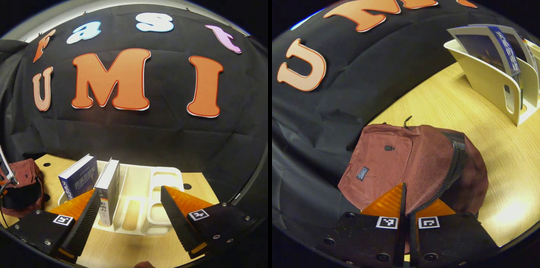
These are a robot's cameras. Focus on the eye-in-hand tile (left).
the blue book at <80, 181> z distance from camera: 28 cm
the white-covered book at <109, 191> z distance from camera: 23 cm
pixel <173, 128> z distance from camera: 48 cm
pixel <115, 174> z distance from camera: 30 cm
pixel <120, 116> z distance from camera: 49 cm
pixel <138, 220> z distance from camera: 31 cm
